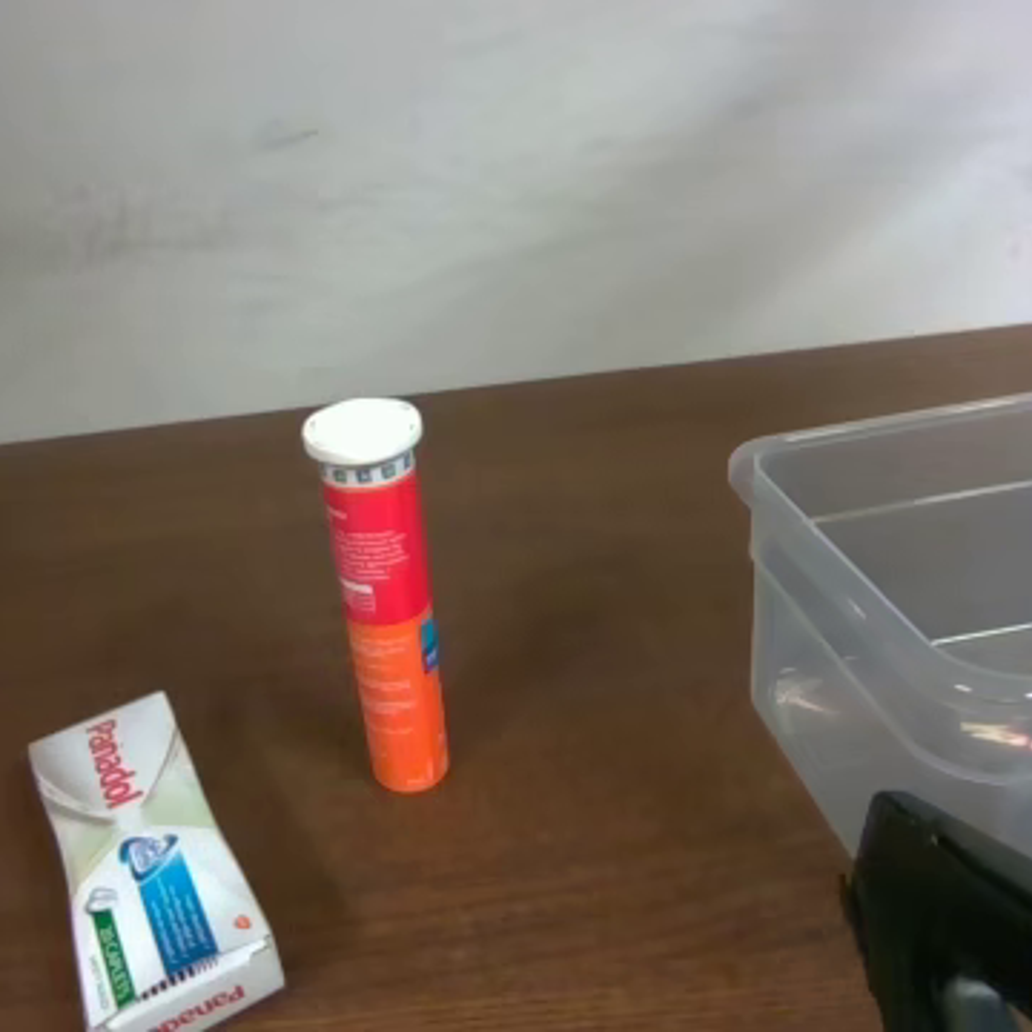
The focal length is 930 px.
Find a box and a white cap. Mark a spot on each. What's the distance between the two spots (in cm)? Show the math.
Box: pixel (170, 930), depth ≈ 24.9 cm
White cap: pixel (362, 431), depth ≈ 26.7 cm
Gap in the image plane ≈ 14.5 cm
Depth gap = 26.7 - 24.9 = 1.8 cm
Total distance = √(gap in the image plane² + depth gap²) = √(14.5² + 1.8²) = 14.6 cm
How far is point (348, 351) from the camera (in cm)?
62.5
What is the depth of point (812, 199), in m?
0.584
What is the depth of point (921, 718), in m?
0.216
